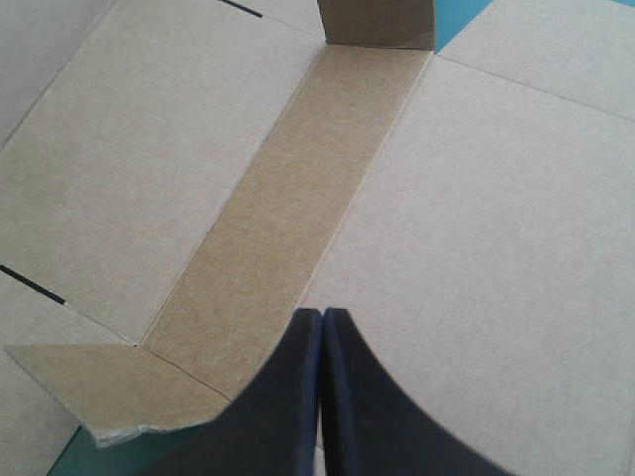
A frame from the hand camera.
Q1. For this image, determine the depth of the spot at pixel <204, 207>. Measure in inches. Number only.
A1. 16

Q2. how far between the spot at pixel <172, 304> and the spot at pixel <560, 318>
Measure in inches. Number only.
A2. 11

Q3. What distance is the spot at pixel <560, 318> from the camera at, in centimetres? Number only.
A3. 32

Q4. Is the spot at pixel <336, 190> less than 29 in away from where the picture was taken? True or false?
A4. True

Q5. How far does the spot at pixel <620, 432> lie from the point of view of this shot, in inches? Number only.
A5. 11

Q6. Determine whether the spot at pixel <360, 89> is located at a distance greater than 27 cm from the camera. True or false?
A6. True

